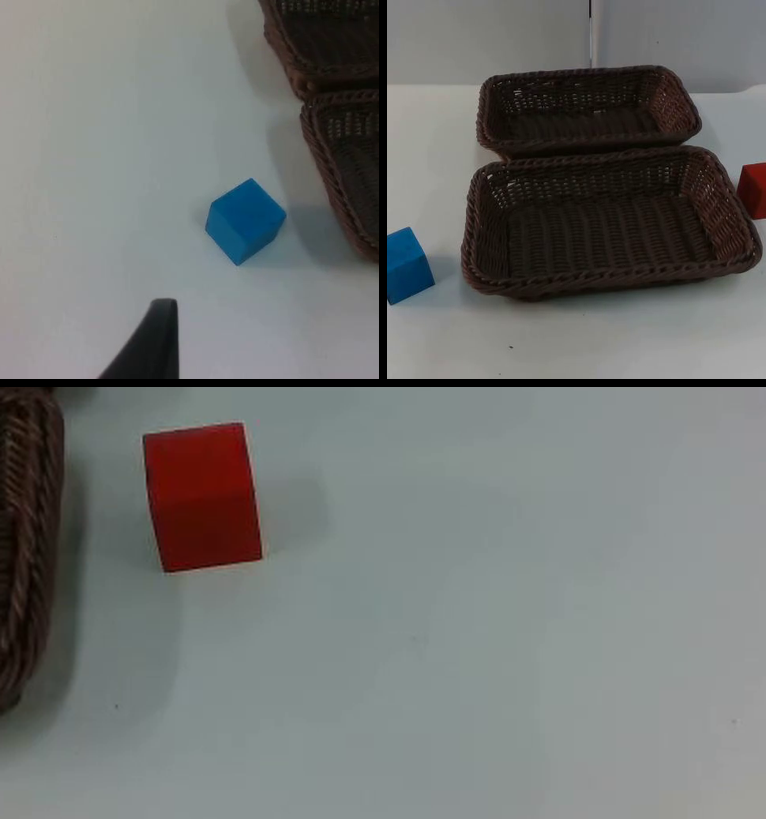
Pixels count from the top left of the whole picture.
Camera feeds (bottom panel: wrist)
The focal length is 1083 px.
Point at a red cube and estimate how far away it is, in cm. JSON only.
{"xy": [201, 495], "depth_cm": 49.3}
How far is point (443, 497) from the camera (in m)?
0.55
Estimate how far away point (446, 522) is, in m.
0.54
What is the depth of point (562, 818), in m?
0.43
